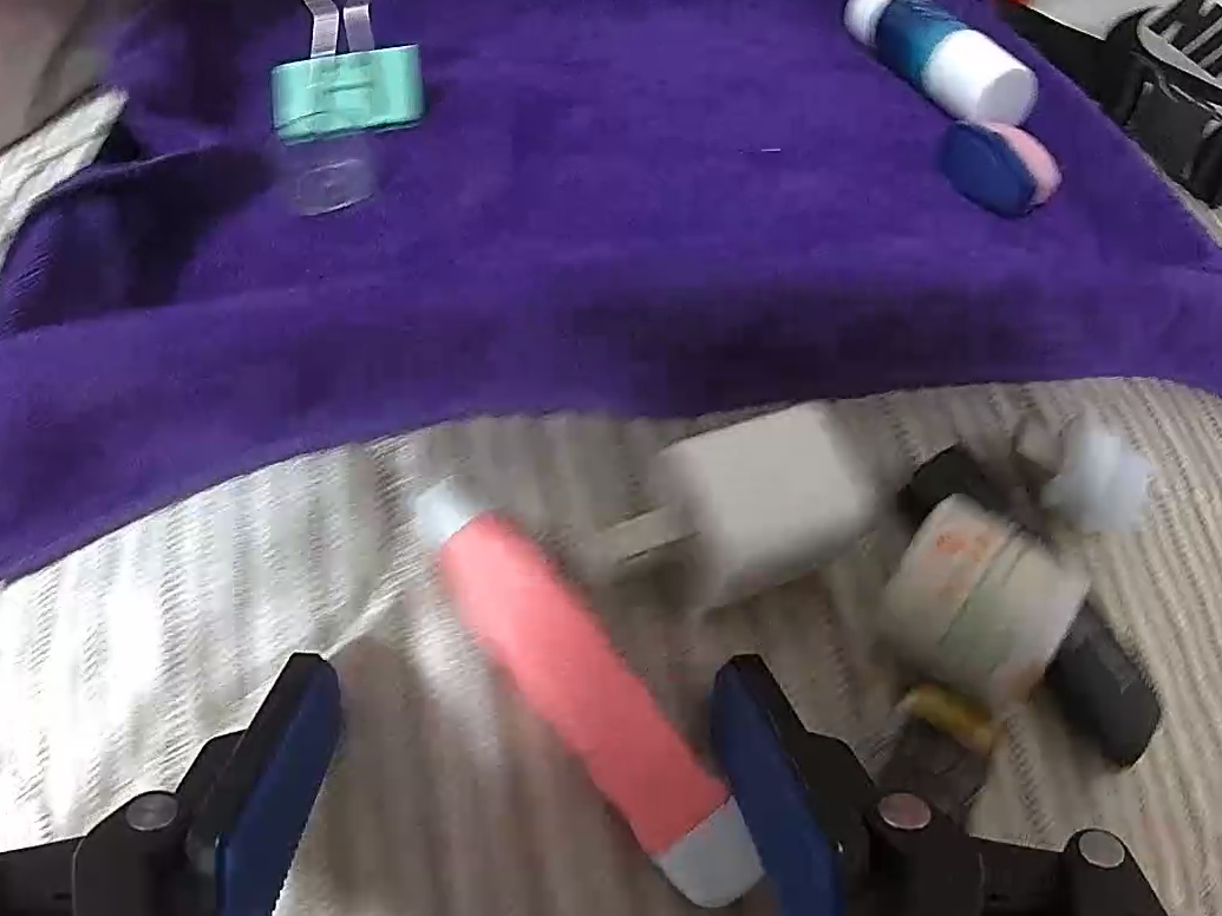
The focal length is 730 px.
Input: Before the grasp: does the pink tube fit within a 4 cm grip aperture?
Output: yes
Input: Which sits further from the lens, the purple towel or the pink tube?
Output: the purple towel
